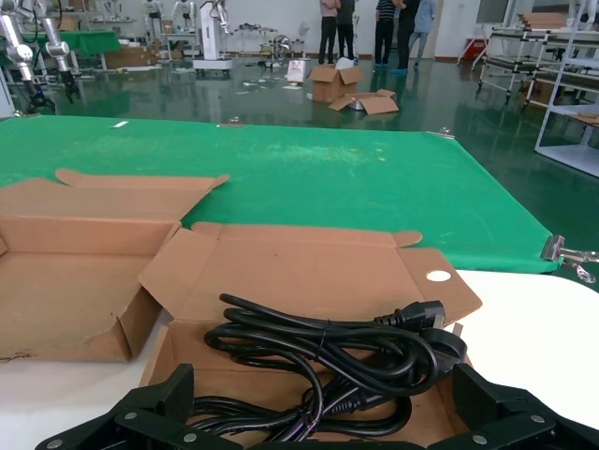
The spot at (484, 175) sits 70.7 cm from the camera.
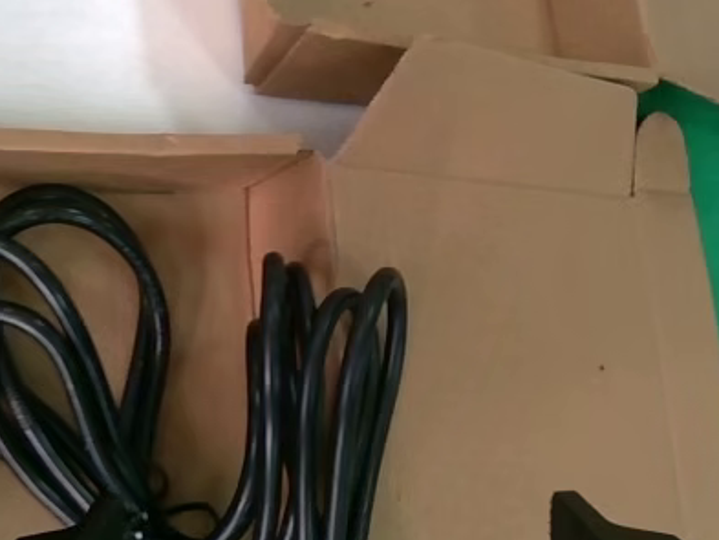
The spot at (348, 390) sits 20.6 cm from the camera.
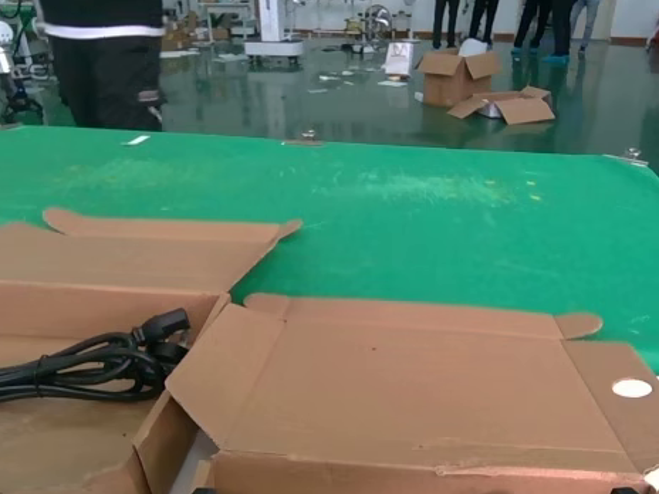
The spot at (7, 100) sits 281.7 cm from the camera.
